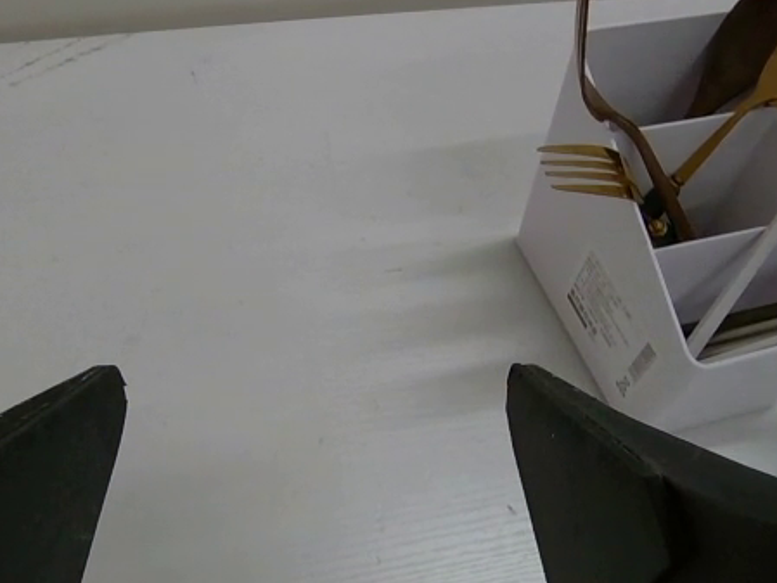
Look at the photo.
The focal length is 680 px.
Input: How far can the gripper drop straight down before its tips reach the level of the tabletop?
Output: The drop is 17 centimeters.
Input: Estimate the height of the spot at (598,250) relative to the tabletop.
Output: Its height is 7 centimeters.
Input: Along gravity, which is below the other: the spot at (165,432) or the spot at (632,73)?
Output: It's the spot at (165,432).
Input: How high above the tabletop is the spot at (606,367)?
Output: It's 2 centimeters up.
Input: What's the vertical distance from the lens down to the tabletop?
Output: It's 30 centimeters up.
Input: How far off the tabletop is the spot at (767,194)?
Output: Its height is 8 centimeters.
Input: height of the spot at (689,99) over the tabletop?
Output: It's 9 centimeters up.
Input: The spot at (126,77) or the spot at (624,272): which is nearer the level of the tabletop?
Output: It's the spot at (126,77).
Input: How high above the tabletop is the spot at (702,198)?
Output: It's 6 centimeters up.
